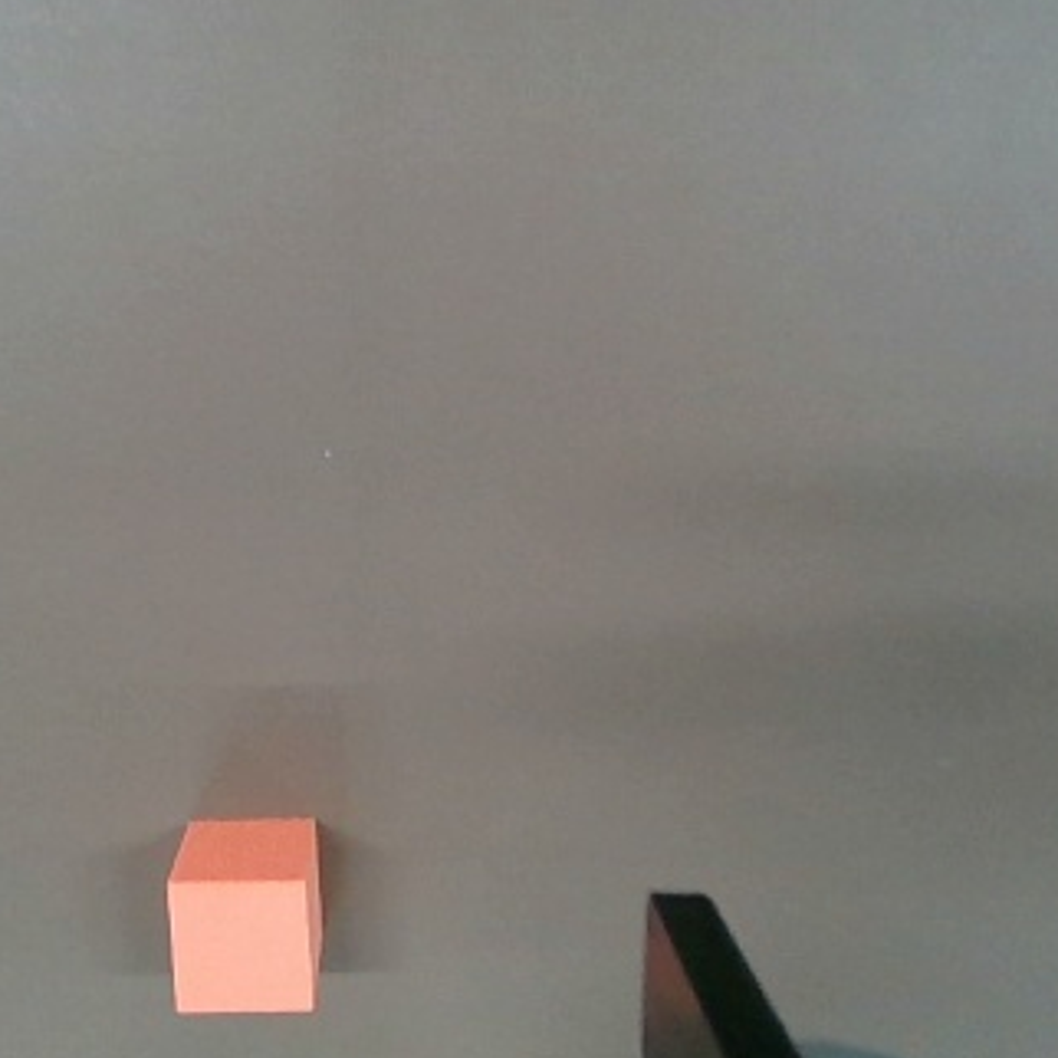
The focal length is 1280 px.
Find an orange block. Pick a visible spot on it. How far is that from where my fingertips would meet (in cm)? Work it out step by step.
Where the fingertips would meet: at (282, 915), depth ≈ 16.4 cm
Orange block: at (244, 882), depth ≈ 55.3 cm
Ahead = object depth − fingertip depth = 55.3 − 16.4 = 38.9 cm
Right of the fingertips ≈ -4.2 cm
Down from the fingertips ≈ 12.8 cm
Straight-line distance = √(ahead² + right² + down²) = √(38.9² + (-4.2)² + 12.8²) = 41.2 cm
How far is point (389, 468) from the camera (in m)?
0.569
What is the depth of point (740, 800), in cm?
59.7
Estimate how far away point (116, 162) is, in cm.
54.5
